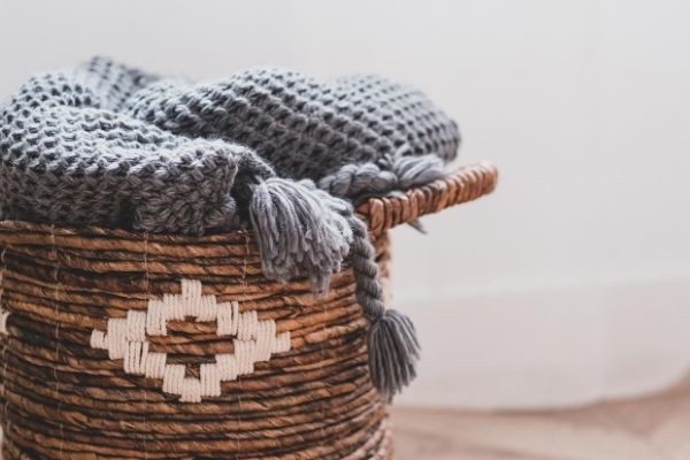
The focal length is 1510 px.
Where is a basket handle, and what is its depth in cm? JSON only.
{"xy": [429, 197], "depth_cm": 129.2}
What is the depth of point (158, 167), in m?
1.16
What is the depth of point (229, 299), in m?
1.21
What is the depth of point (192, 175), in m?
1.16
